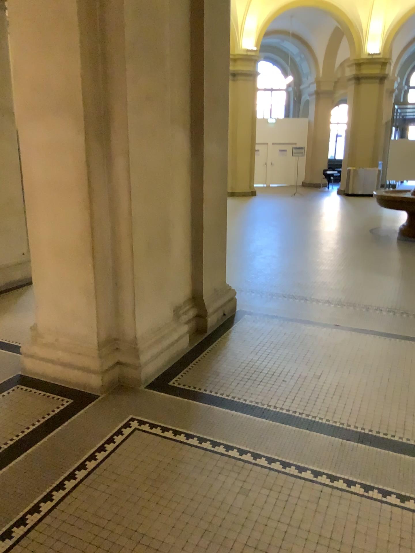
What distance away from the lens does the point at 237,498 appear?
6.91 feet

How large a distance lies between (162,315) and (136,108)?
1.49m

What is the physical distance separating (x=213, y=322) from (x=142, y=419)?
4.95ft

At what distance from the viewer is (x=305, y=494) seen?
2131 mm

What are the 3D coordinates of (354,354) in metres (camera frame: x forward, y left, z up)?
(3.65, -1.18, -0.67)

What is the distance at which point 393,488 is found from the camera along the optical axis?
2160mm

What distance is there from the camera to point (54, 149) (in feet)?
9.47

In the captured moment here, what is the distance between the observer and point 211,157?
12.9 ft

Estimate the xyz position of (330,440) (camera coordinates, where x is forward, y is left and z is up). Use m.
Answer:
(2.54, -0.69, -0.94)

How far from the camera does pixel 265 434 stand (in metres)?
2.60

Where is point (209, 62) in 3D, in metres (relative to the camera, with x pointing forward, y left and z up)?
(3.73, -0.02, 1.69)

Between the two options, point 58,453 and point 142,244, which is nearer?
point 58,453

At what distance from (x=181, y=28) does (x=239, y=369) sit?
8.55ft

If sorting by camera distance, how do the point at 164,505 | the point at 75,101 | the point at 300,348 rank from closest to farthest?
the point at 164,505 → the point at 75,101 → the point at 300,348

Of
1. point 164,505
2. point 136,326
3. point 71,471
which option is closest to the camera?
point 164,505

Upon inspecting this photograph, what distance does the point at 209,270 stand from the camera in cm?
416

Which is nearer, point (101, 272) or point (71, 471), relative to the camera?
point (71, 471)

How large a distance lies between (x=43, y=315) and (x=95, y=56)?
1751mm

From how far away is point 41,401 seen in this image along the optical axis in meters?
2.93

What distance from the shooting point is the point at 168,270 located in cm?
358

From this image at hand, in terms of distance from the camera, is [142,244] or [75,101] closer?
[75,101]

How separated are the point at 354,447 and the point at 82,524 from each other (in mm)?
1436

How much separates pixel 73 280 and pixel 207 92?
1921mm
